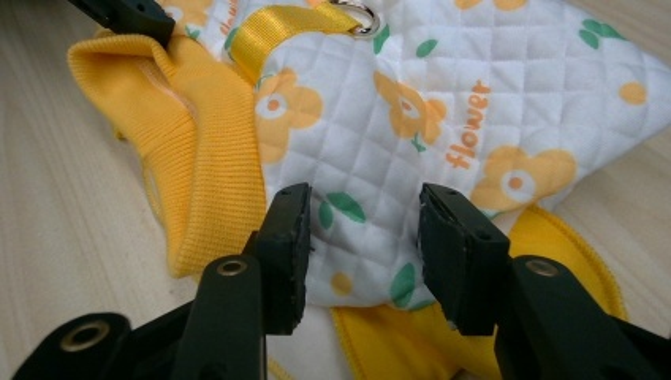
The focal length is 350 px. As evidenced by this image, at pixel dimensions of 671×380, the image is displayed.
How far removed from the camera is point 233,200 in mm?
91

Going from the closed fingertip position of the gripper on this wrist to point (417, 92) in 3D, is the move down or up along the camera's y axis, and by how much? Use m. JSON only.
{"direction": "up", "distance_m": 0.036}

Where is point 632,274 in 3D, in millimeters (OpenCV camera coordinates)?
(99, 28, 114)

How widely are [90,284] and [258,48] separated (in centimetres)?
10.1

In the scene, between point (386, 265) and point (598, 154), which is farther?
point (598, 154)

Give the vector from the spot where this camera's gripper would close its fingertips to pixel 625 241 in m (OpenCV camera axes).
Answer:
(0.093, 0.012, 0.007)

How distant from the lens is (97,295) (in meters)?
0.119

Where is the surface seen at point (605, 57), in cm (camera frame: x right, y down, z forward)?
(7.9, -3.8, 9.9)

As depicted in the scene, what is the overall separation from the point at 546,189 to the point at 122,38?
0.151 m

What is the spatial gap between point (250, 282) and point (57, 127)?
0.489 ft

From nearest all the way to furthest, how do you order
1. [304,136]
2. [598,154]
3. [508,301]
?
1. [508,301]
2. [304,136]
3. [598,154]

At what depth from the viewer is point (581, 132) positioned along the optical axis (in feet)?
0.356

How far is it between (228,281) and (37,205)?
0.125 metres

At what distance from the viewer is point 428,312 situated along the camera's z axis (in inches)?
3.43

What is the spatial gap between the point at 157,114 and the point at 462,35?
0.331ft

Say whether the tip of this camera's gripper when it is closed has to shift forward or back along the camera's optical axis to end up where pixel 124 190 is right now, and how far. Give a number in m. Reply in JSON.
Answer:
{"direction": "forward", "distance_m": 0.025}

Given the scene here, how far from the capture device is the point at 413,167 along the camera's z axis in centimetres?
9.5

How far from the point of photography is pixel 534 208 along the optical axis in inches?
4.03

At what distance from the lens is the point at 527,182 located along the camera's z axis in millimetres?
99

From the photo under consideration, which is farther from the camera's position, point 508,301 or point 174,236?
point 174,236

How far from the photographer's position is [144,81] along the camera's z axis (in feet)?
0.408

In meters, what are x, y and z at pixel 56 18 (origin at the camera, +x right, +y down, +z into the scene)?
(-0.151, -0.093, 0.185)

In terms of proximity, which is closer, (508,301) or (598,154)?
(508,301)

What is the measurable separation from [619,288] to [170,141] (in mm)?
150

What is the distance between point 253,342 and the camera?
4.9cm

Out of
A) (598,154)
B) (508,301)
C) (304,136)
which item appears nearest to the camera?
(508,301)

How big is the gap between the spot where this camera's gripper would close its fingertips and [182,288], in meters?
0.068
